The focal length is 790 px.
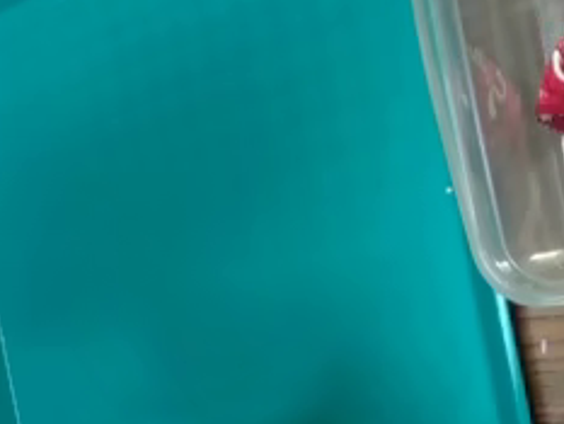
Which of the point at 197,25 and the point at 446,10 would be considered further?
the point at 197,25

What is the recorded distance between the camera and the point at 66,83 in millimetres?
429

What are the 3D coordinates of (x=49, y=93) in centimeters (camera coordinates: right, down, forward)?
(-11.9, -6.0, 43.5)

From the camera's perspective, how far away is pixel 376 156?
13.34 inches

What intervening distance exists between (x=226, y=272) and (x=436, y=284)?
10.6 centimetres

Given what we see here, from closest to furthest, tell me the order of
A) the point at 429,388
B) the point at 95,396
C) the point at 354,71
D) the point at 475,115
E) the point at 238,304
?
the point at 475,115
the point at 429,388
the point at 354,71
the point at 238,304
the point at 95,396

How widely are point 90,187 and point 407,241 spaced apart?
0.177 meters

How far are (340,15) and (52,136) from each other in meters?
0.174

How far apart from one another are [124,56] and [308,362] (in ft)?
0.584

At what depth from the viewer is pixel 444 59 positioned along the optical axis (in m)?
0.218

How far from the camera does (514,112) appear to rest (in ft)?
0.933

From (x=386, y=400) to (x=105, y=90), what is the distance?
0.211 meters

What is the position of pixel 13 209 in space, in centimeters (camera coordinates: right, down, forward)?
(-14.4, 0.0, 44.8)

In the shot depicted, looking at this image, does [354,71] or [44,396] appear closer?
[354,71]

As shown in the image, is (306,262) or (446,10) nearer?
(446,10)

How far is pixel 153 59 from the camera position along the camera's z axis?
1.316 feet

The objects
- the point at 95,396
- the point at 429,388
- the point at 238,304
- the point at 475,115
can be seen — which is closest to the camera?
the point at 475,115

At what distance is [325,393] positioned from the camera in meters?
0.348

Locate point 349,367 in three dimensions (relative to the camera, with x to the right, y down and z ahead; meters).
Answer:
(0.031, 0.069, 0.343)

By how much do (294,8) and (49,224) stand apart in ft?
0.580

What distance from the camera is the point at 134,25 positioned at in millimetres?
407

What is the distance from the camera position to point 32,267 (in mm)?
441

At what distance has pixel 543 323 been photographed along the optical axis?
298 mm
